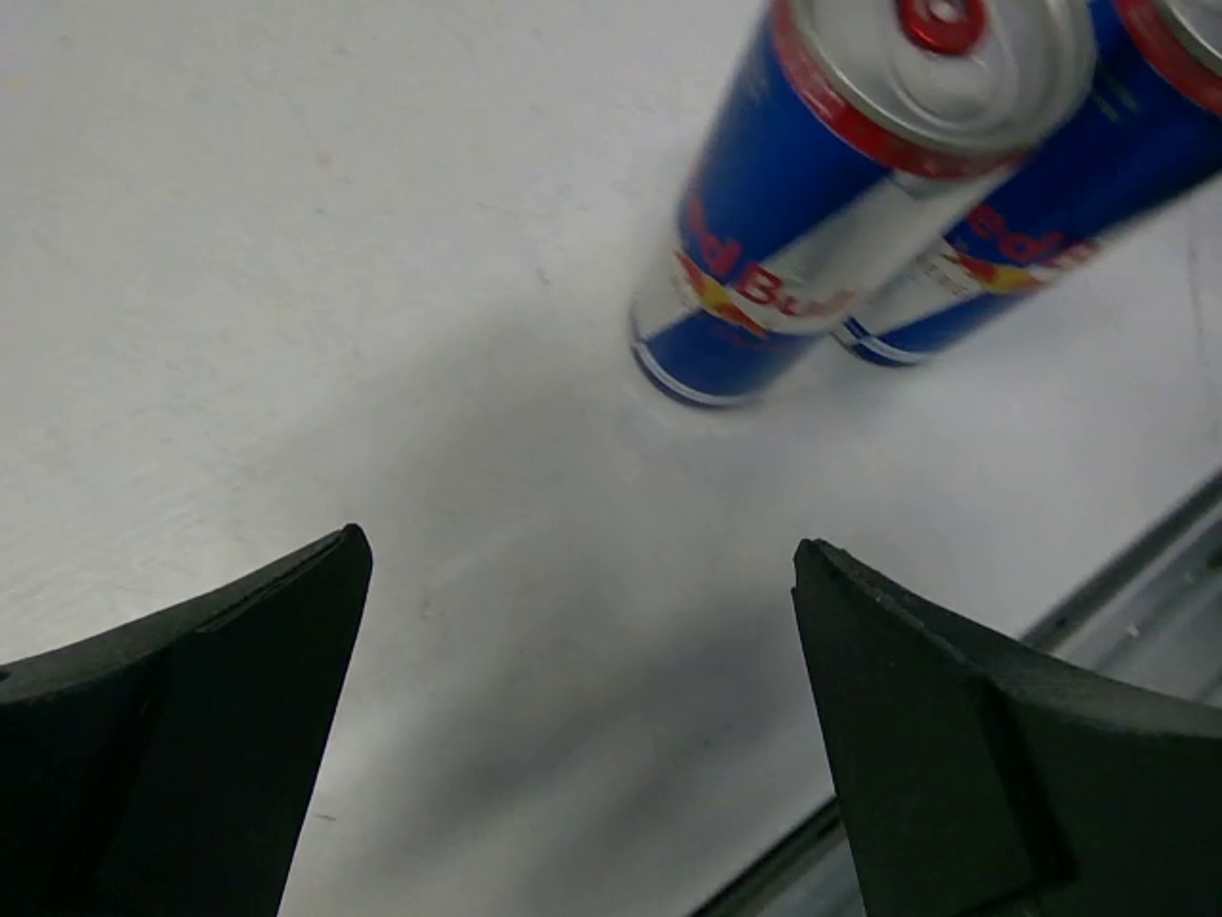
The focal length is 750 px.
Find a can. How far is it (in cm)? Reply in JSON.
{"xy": [871, 115], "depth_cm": 11.2}
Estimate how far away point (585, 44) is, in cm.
26.4
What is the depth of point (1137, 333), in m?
0.28
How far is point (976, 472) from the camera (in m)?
0.25
